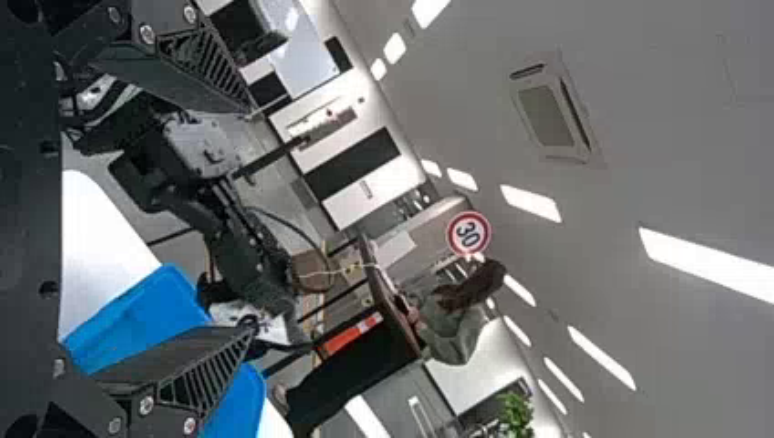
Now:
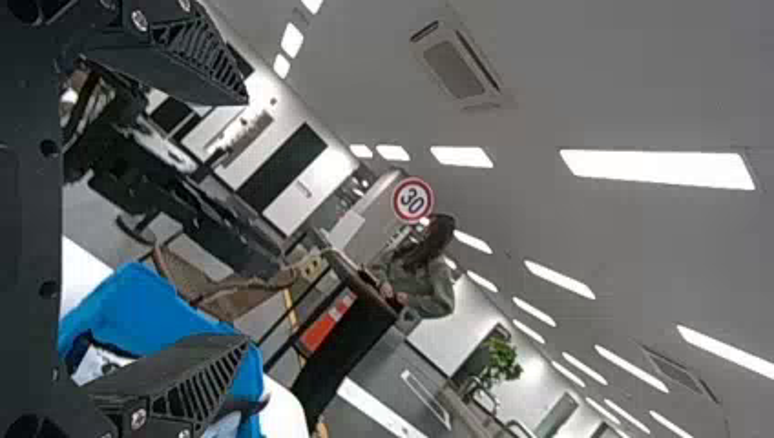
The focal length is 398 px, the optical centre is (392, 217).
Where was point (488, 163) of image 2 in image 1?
[556, 217]
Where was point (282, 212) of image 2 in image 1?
[340, 206]
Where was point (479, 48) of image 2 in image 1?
[579, 101]
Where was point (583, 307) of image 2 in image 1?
[619, 395]
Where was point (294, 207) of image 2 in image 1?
[354, 204]
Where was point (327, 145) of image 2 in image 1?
[400, 153]
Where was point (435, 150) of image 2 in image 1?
[505, 188]
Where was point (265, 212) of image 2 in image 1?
[325, 202]
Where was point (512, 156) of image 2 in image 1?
[585, 217]
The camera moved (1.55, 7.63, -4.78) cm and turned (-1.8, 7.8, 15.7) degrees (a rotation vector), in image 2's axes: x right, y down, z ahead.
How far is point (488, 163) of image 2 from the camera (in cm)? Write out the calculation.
In image 1: (556, 217)
Lens distortion: small
With the camera's turn undone = (556, 217) rotated by (1.8, -7.8, -15.7) degrees = (489, 170)
Parallax in y = 170 - 163 = 7 px, too small to triangulate
Estimated depth ≈ 416.8 cm
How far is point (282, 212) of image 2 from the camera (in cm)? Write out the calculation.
In image 1: (340, 206)
Lens distortion: small
With the camera's turn undone = (340, 206) rotated by (1.8, -7.8, -15.7) degrees = (281, 216)
Parallax in y = 216 - 212 = 4 px, too small to triangulate
Estimated depth ≈ 763.2 cm
